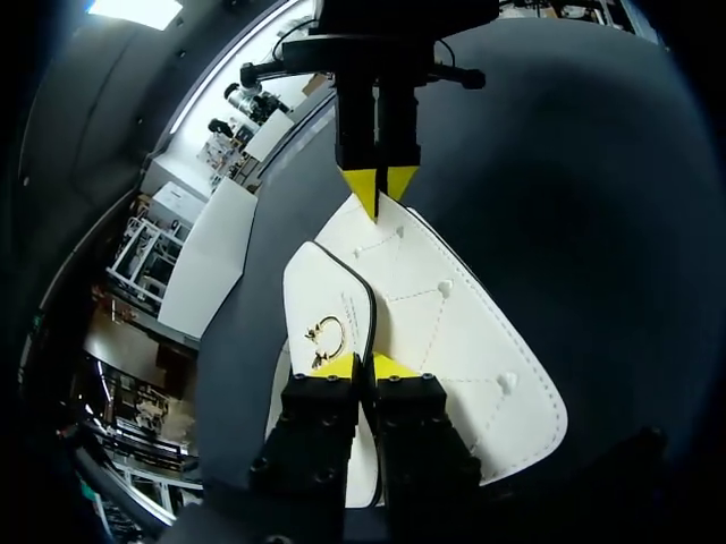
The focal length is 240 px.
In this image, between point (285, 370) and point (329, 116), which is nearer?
point (285, 370)

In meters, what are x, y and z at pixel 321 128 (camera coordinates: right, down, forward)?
(-0.130, -0.452, 0.663)

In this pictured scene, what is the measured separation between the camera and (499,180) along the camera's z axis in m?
0.17

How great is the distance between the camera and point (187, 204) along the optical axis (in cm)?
418.3

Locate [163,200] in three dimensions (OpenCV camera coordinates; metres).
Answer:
(-4.158, -1.475, 3.585)

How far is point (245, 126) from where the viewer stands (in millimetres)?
4286

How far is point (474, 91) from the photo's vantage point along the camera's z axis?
0.789 ft

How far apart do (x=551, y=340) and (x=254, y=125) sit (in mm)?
5953

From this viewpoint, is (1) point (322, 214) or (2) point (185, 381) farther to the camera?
(2) point (185, 381)

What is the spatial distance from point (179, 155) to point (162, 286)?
3.49 metres

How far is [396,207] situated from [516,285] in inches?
3.58

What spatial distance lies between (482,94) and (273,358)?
43.5 centimetres

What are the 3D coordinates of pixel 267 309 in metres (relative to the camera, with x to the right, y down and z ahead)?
(-0.139, 0.058, 0.328)

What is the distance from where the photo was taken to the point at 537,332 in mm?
107

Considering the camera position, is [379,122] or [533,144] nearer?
[379,122]

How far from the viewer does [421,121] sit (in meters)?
0.29

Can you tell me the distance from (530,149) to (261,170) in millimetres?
1270

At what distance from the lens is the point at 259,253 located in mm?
463

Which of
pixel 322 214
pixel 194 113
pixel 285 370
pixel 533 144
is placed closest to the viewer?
pixel 533 144

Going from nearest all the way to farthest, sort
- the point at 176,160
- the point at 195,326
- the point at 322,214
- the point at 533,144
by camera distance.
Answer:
the point at 533,144
the point at 322,214
the point at 195,326
the point at 176,160

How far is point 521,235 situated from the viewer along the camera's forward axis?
0.14 metres

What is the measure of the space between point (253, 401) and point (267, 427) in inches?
2.21

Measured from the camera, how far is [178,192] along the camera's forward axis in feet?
13.42
